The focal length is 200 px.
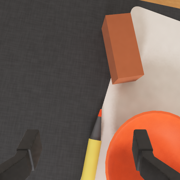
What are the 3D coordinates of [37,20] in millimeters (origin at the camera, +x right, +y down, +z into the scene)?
(-76, -101, 291)

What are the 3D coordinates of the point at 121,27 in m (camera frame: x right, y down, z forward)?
(0.041, -0.083, 0.260)

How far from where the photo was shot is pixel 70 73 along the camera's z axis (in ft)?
0.92

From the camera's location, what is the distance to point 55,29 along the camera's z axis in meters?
0.29

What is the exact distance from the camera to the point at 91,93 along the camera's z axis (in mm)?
279

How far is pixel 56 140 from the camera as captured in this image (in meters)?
0.26

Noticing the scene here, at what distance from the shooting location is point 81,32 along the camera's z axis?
0.29 meters

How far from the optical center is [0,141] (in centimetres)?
25.7

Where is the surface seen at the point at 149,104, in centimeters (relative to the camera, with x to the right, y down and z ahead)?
(8.6, 2.2, 28.2)

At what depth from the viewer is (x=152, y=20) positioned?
30.8 cm

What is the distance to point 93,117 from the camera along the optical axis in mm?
273

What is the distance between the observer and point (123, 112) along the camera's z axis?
27.7 centimetres

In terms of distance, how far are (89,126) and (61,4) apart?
0.19m

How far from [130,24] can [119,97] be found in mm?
101
